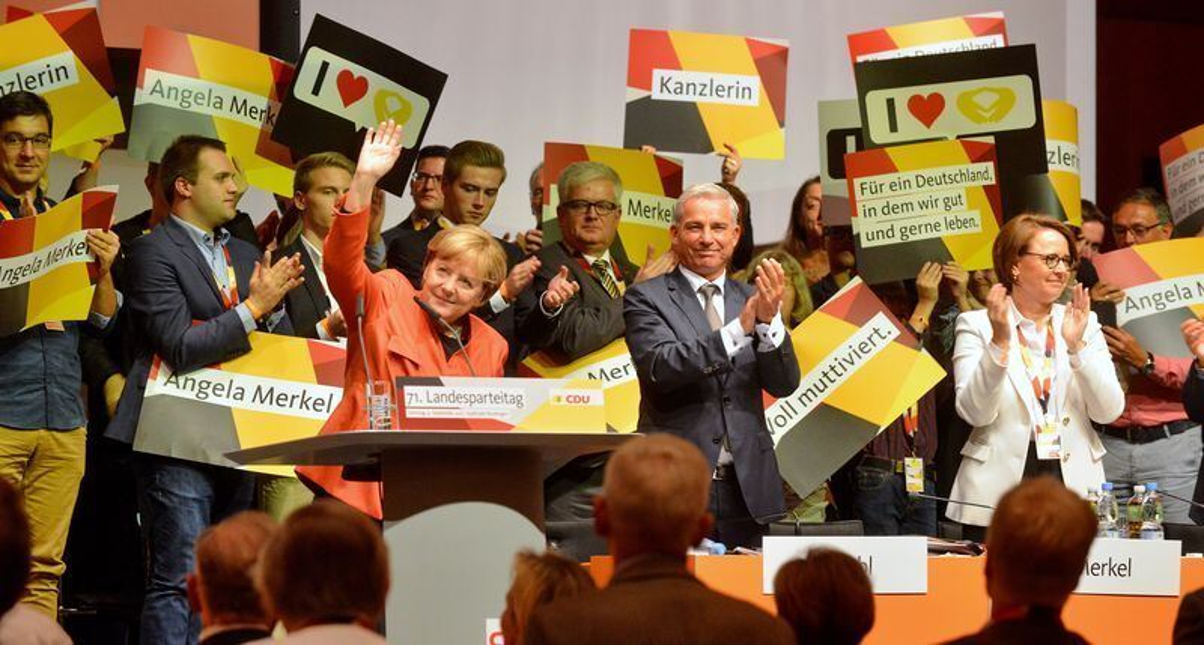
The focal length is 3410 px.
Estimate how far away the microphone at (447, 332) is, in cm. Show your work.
Edges: (415, 298), (474, 374)
Physical size parallel to the image plane ~ 26.0 cm
Apparent size = sqrt((474 - 415)**2 + (374 - 298)**2) = 96 px
Depth = focal length * physical size / apparent size = 3410 * 26.0 / 96 = 923.5 cm
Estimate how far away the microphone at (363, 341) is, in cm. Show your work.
Edges: (358, 295), (369, 388)
Physical size parallel to the image plane ~ 24.2 cm
Apparent size = sqrt((369 - 358)**2 + (388 - 295)**2) = 94 px
Depth = focal length * physical size / apparent size = 3410 * 24.2 / 94 = 877.9 cm
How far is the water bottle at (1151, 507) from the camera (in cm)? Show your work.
Edges: (1151, 482), (1151, 539)
Physical size parallel to the image plane ~ 17.7 cm
Apparent size = 539 - 482 = 57 px
Depth = focal length * physical size / apparent size = 3410 * 17.7 / 57 = 1058.9 cm
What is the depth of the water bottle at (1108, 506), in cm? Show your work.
Edges: (1106, 482), (1111, 537)
Physical size parallel to the image plane ~ 16.5 cm
Apparent size = sqrt((1111 - 1106)**2 + (537 - 482)**2) = 55 px
Depth = focal length * physical size / apparent size = 3410 * 16.5 / 55 = 1023.0 cm
